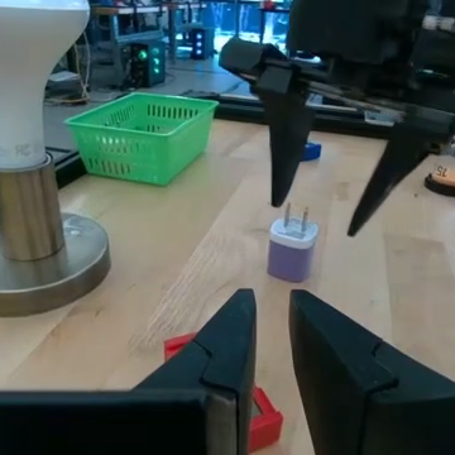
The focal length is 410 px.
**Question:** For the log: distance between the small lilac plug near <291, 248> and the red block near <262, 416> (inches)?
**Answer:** Looks like 4.6 inches.

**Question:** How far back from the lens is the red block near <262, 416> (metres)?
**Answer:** About 0.175 metres from the camera.

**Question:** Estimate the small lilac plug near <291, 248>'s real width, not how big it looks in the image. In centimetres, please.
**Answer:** I'd put it at 3.0 centimetres.

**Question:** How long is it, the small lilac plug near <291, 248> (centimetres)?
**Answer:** I make the small lilac plug near <291, 248> about 4.4 centimetres.

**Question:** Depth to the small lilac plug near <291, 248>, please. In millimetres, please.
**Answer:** Approximately 267 millimetres.

